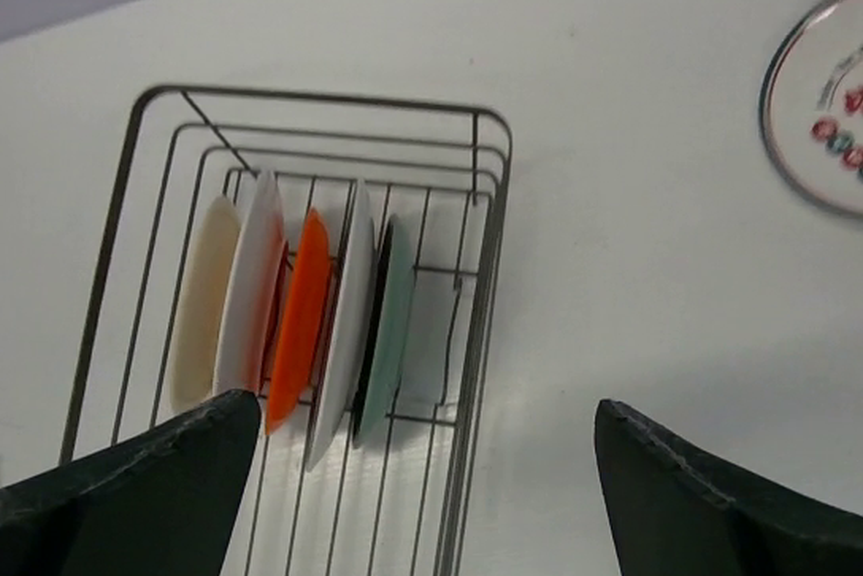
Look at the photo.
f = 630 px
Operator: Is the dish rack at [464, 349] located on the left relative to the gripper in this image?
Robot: No.
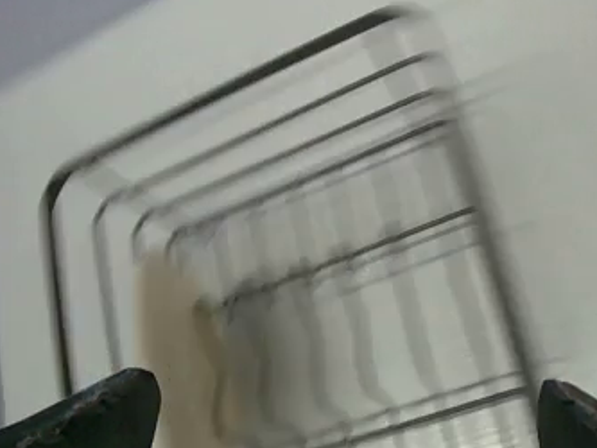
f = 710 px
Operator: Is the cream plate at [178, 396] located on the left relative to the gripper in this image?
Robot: Yes.
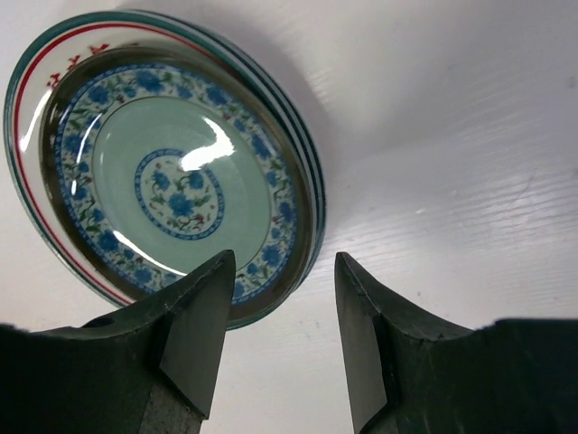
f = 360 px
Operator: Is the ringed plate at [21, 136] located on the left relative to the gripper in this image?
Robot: Yes.
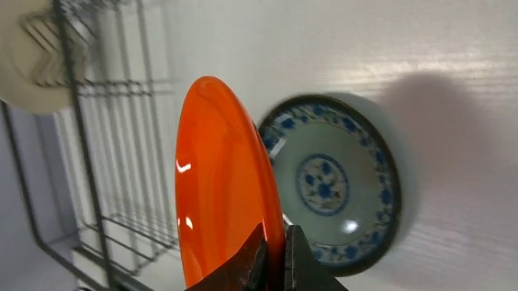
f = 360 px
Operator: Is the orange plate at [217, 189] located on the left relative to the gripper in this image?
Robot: Yes.
